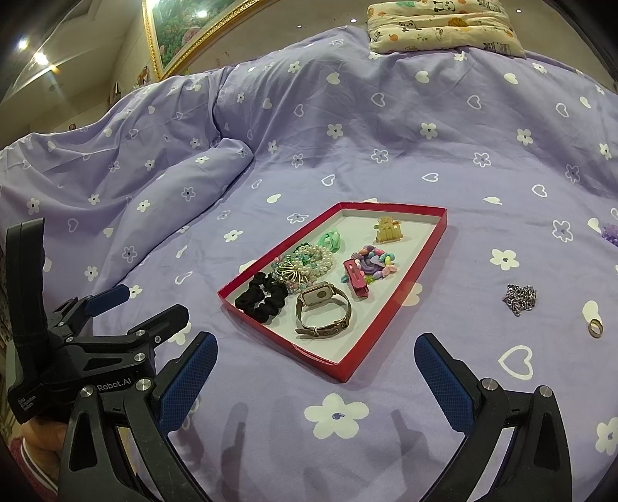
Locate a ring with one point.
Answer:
(595, 328)

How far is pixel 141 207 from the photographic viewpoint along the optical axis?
530 mm

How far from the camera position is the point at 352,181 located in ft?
1.668

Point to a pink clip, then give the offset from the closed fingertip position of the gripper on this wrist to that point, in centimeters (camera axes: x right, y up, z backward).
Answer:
(357, 279), offset (4.7, 2.0, -13.4)

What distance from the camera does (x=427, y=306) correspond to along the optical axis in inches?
8.60

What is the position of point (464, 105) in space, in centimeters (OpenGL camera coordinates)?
(35.5, 37.5, -38.2)

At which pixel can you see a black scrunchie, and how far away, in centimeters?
[259,298], 29.4 centimeters

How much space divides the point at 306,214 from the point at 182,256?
293 millimetres

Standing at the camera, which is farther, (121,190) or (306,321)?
(121,190)

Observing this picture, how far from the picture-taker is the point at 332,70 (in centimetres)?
47.2

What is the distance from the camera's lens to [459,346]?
0.170 meters

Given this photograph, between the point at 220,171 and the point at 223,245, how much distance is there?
358 mm

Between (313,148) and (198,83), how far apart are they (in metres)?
0.662

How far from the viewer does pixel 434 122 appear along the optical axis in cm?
43.3

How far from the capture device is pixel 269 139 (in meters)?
0.695

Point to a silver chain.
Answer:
(521, 298)

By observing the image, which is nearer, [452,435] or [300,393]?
[452,435]

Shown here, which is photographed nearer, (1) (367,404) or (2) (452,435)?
(2) (452,435)

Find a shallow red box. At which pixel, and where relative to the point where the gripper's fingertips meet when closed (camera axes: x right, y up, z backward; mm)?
(393,309), offset (75, -6, -86)

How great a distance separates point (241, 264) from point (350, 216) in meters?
0.218

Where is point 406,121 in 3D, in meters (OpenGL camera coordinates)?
(0.218, 0.339, -0.458)

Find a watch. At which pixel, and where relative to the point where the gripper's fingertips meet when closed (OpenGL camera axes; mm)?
(322, 311), offset (8, -15, -131)

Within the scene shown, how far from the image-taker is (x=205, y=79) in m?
0.703
